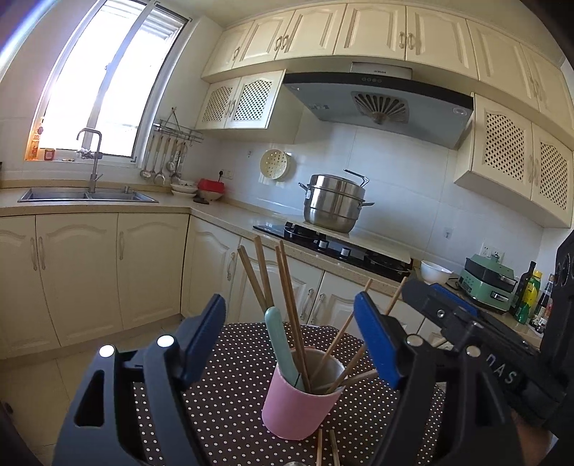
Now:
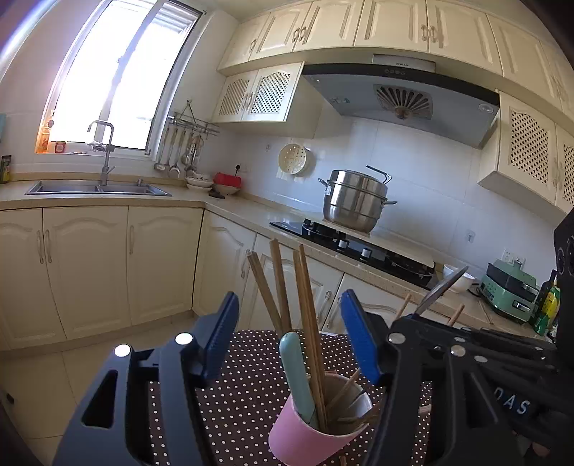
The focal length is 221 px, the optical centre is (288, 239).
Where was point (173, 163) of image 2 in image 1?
[159, 170]
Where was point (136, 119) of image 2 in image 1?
[122, 126]
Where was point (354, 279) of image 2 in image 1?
[334, 276]
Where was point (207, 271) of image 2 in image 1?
[194, 275]
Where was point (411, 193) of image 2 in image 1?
[388, 194]
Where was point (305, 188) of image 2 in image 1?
[286, 192]
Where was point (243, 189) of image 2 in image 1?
[226, 195]
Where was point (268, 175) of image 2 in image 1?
[250, 180]
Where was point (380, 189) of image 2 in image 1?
[358, 192]
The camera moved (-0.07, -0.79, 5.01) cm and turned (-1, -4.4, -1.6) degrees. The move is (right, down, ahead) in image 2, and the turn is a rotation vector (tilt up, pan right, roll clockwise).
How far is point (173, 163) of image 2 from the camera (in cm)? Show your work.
Match in image 1: (159, 170)
Lens distortion: too large to triangulate
Depth ≈ 136.9 cm
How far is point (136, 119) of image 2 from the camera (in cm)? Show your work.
Match in image 1: (122, 126)
Lens distortion: too large to triangulate
Depth ≈ 107.5 cm
